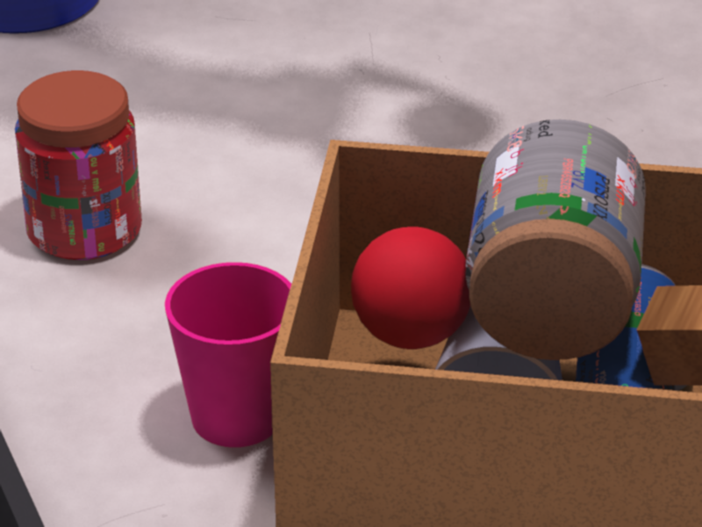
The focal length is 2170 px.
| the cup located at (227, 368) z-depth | 1.153m |
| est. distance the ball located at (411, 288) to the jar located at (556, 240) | 0.104m |
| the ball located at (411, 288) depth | 1.147m |
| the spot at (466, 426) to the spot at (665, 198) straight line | 0.215m |
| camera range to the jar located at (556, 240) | 1.074m |
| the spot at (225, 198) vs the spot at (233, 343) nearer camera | the spot at (233, 343) |
